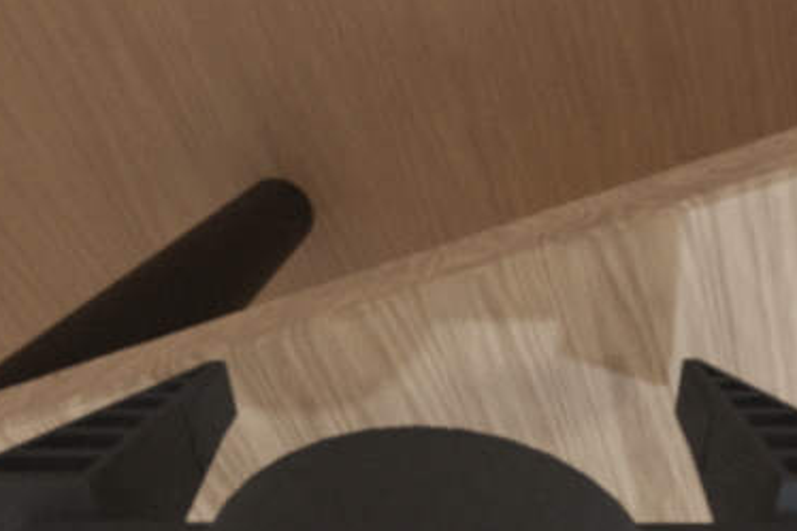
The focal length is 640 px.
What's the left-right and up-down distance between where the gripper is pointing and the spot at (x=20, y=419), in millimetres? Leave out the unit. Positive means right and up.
-112, -16
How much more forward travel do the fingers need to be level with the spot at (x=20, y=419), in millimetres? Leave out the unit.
8
